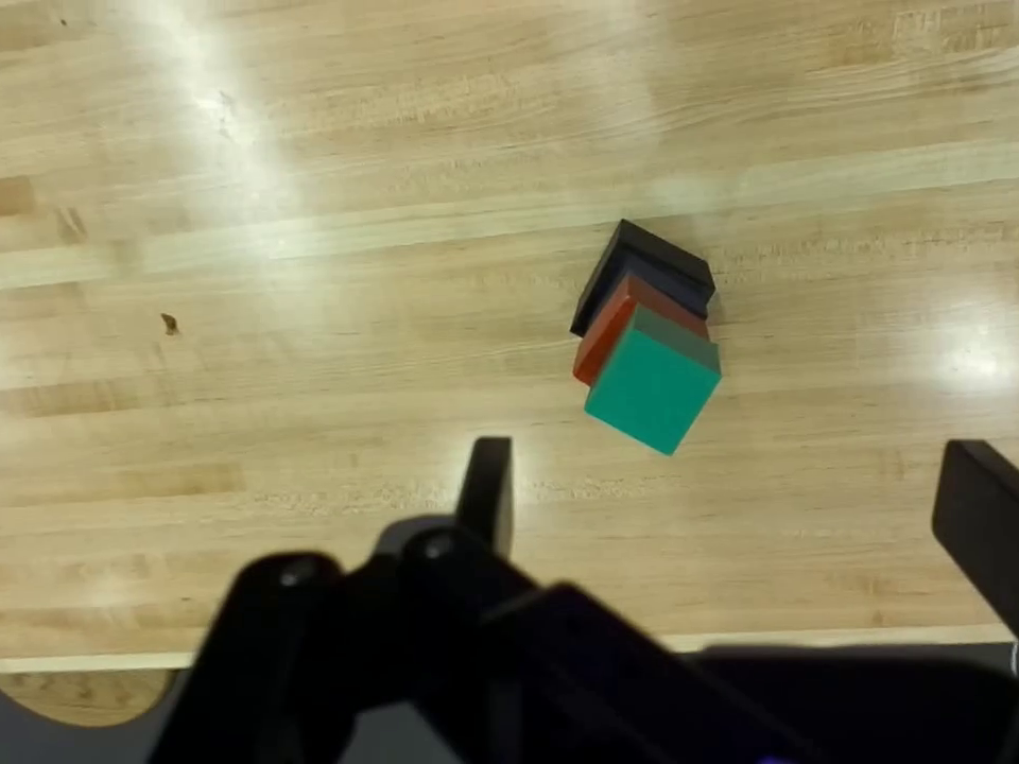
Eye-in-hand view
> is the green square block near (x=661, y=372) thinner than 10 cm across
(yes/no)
Yes.
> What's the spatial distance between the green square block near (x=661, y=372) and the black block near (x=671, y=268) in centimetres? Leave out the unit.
11.0
